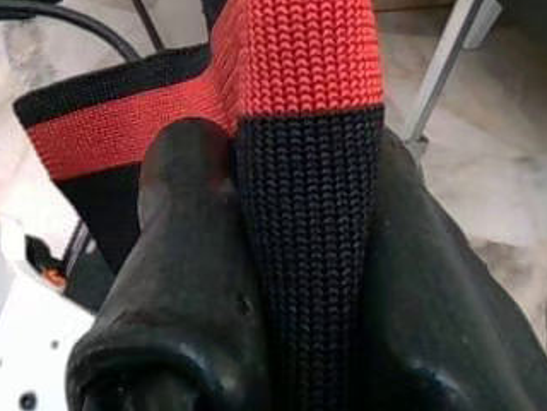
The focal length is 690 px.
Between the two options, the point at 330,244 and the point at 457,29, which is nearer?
the point at 330,244

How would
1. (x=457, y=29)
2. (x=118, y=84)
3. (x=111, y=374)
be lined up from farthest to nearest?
(x=457, y=29) → (x=118, y=84) → (x=111, y=374)

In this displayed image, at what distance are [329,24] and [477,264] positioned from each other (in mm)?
27

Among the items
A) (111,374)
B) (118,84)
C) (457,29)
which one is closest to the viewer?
(111,374)

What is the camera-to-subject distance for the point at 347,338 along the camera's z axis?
65mm

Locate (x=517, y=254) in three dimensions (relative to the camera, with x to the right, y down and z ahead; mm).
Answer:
(435, 83, 1313)

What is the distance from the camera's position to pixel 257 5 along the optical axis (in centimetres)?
6.2

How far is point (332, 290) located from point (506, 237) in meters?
1.33

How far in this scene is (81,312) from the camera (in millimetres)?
282

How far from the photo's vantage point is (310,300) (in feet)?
0.21

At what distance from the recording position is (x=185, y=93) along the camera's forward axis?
0.13 meters

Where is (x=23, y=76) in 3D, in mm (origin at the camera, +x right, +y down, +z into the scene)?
(-469, -240, 1235)

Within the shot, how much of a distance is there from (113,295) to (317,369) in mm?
19

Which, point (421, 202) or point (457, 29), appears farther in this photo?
point (457, 29)

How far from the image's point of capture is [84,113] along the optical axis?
13.6cm

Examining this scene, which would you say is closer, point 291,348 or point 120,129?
point 291,348

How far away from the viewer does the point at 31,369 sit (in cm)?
27.7

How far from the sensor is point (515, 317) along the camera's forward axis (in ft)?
0.22

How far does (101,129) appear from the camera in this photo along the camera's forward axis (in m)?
0.14

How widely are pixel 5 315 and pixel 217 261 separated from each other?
24.2 cm

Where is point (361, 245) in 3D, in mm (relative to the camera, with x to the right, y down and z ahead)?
(8, 4, 66)
